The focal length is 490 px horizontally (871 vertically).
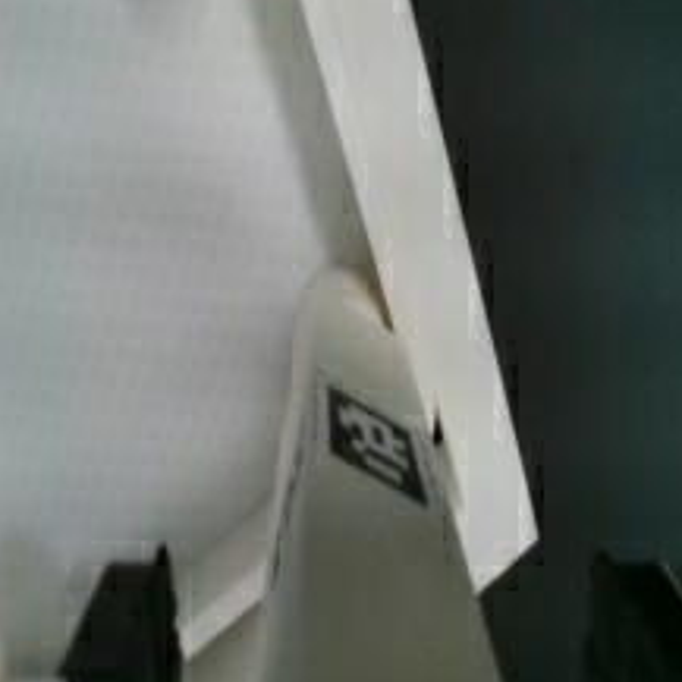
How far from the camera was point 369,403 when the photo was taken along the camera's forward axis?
0.371 ft

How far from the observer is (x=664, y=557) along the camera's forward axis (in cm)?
20.6

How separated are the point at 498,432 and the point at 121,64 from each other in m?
0.139

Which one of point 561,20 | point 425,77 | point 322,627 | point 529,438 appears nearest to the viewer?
point 322,627

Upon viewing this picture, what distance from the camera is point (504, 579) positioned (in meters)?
0.204

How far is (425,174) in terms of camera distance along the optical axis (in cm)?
14.5

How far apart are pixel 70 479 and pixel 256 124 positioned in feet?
0.334

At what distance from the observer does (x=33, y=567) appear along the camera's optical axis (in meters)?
0.192

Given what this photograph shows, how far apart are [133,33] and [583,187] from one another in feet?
0.514

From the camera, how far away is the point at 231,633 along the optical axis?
0.187 m

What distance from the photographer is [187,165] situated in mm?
169

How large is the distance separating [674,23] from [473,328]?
0.317 ft

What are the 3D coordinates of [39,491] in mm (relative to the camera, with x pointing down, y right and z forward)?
(31, -112, 186)

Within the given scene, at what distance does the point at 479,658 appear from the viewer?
72 mm

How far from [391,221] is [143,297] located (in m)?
0.090

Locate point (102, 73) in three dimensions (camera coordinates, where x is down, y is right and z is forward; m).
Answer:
(-0.049, -0.078, 0.163)

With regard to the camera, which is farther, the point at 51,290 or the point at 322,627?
the point at 51,290

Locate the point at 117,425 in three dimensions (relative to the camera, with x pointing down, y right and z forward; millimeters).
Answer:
(17, -82, 183)

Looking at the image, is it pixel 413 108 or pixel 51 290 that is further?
pixel 51 290

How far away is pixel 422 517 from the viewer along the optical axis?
0.298 feet

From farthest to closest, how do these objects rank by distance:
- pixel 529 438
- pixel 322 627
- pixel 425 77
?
pixel 529 438
pixel 425 77
pixel 322 627

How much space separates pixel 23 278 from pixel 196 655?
9.8cm

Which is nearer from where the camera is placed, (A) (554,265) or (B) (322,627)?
(B) (322,627)
